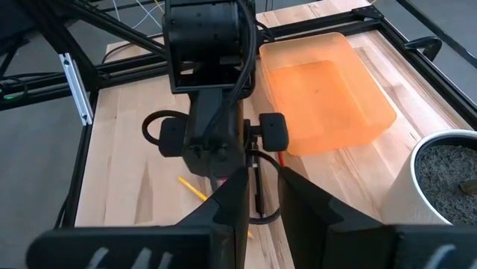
Left or right: which way must the jaws travel to line up with the yellow pencil? -> left
The yellow pencil: how far above or below the gripper axis, as the wrist camera sees it, in centimetres? -> 17.2cm down
